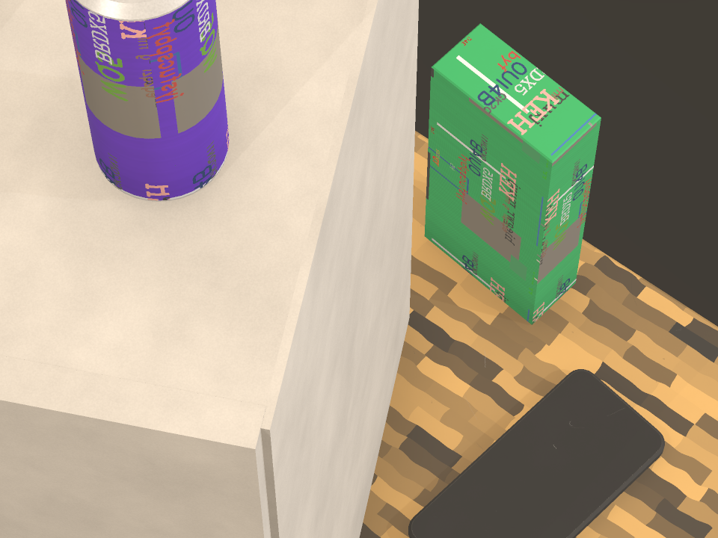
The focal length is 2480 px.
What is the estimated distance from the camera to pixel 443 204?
1445 millimetres

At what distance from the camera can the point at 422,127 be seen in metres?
2.256

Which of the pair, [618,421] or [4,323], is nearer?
[4,323]

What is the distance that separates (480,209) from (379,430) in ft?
0.452

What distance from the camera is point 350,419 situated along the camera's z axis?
122.5 centimetres

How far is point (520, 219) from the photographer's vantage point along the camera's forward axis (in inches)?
54.35

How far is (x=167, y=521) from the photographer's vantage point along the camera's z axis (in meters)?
1.001

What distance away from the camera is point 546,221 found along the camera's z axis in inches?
53.57

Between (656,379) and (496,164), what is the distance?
0.185 meters

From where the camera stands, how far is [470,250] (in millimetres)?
1462

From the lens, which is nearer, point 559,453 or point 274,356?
point 274,356

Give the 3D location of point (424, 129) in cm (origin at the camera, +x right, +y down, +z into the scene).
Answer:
(5.9, -12.7, 225.6)

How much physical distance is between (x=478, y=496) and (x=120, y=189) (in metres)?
0.499

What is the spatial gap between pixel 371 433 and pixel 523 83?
0.683 feet

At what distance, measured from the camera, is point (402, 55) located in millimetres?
1150

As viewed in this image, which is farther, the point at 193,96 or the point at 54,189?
the point at 54,189

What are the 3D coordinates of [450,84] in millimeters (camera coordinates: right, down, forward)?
(49, -99, 1329)

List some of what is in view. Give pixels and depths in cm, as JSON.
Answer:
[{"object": "phone", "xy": [547, 468], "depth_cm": 141.7}]
